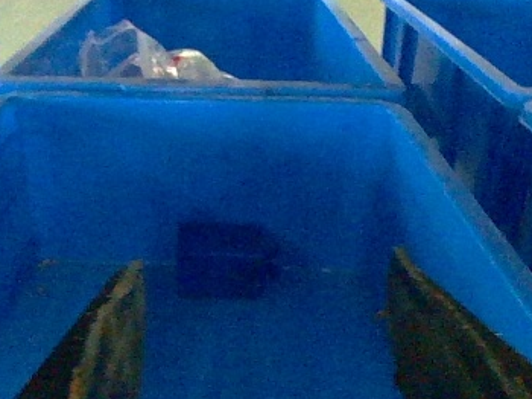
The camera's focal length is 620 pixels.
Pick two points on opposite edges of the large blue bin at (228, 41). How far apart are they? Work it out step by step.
Physical span ~ 34.7 cm
Edges: (36, 37), (370, 44)
Span in the image = sqrt((370 - 36)**2 + (44 - 37)**2) = 334 px
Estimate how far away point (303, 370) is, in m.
0.433
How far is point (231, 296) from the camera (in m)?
0.498
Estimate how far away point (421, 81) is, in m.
0.768
